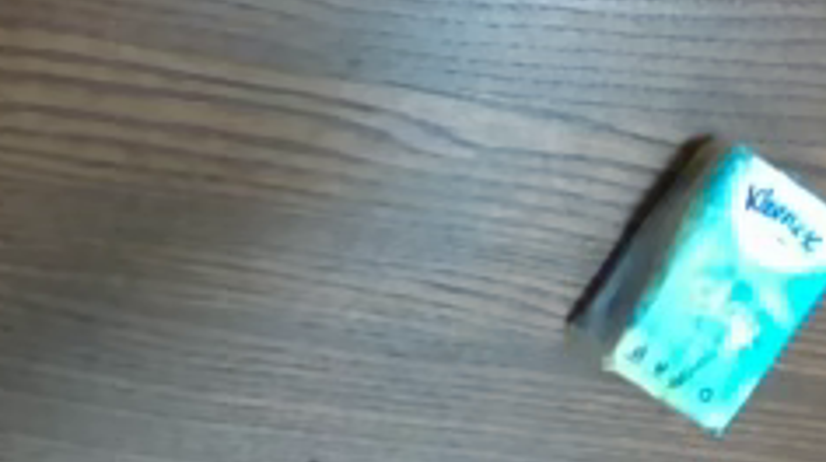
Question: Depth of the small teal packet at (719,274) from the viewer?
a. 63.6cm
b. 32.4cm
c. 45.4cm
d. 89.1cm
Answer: b.

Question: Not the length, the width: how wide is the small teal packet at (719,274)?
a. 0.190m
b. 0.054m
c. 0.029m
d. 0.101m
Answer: b.

